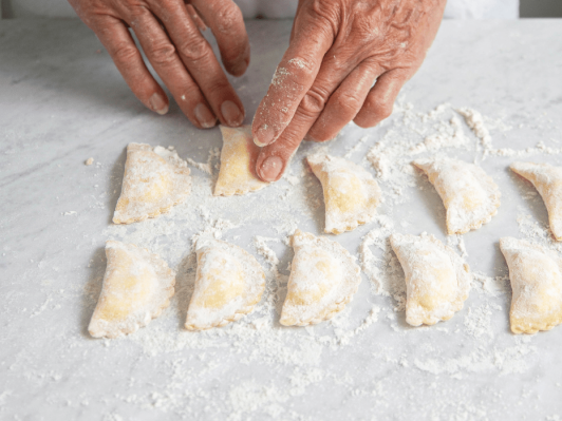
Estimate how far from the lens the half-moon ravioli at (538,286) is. 560 millimetres
